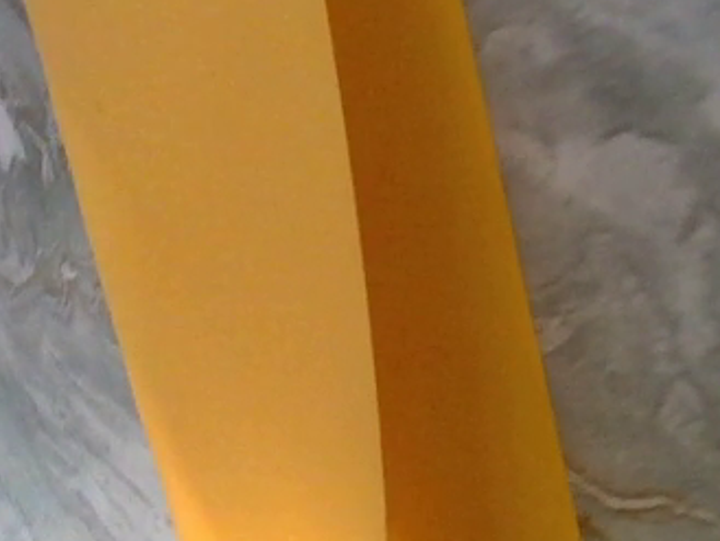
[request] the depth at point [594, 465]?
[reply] 7.2 centimeters
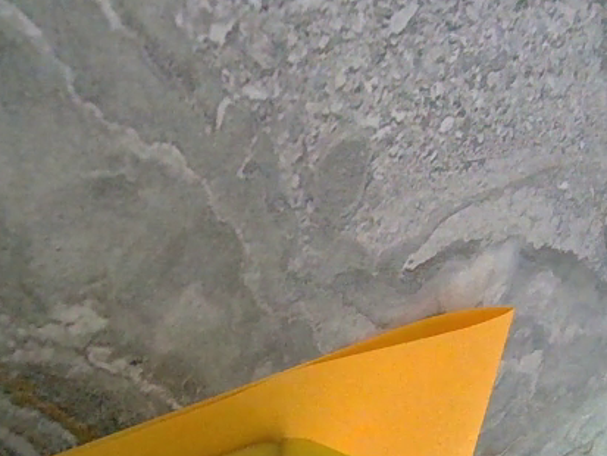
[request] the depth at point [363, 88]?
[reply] 8.0 centimeters
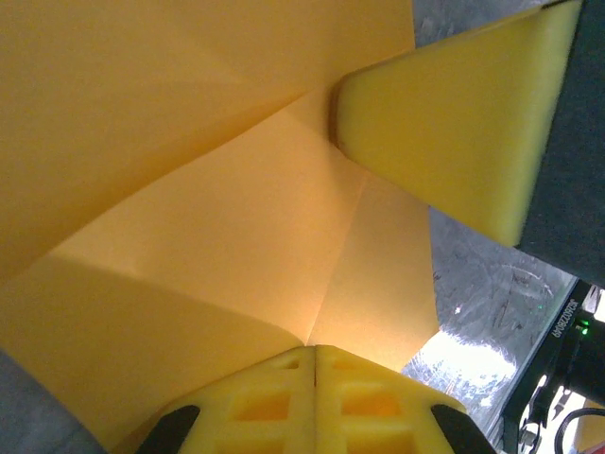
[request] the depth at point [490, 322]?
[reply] 18.3 centimeters
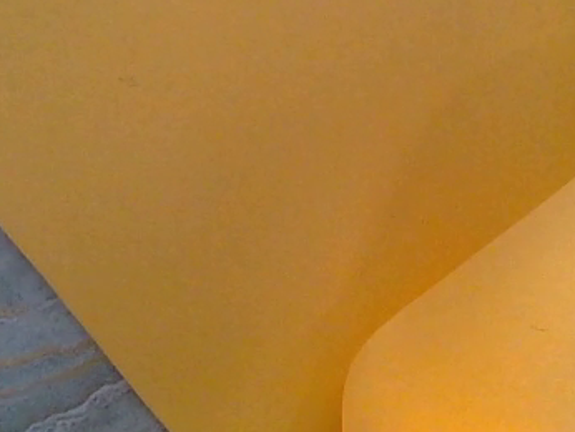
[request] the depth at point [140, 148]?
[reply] 9.5 centimeters
